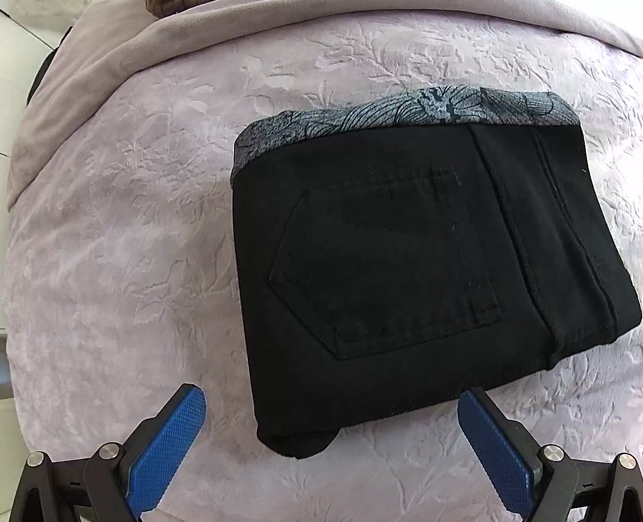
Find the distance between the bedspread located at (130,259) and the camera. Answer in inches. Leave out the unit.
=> 10.3
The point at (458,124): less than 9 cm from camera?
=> no
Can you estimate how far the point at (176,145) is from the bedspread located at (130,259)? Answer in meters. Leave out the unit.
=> 0.122
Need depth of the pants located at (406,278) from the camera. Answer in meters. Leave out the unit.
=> 0.155
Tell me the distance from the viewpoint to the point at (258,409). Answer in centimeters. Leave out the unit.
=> 15.5
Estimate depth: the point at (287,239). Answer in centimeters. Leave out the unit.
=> 16.5
